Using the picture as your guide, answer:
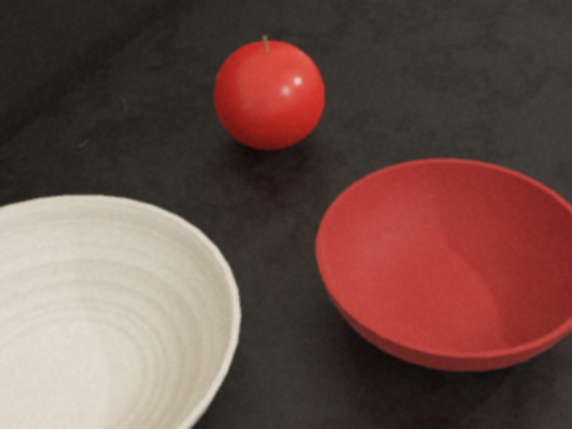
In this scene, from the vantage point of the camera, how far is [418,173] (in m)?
0.478

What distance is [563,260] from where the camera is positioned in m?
0.440

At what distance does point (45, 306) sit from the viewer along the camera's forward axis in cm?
45.8

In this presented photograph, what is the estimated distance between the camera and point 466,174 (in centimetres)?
47.7

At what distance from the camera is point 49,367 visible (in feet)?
1.404

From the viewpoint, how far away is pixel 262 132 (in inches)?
20.81

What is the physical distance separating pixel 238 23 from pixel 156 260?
0.309m

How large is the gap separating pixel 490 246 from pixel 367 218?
75 millimetres

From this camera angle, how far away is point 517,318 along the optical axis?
0.435m

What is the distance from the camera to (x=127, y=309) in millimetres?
453

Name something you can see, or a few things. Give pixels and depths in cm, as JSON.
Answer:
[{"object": "bowl", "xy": [457, 263], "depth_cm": 47.0}]

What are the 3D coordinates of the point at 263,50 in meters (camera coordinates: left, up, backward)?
(0.014, 0.106, -0.531)

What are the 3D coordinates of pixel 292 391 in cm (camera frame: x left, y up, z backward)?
(-0.4, -9.1, -41.3)
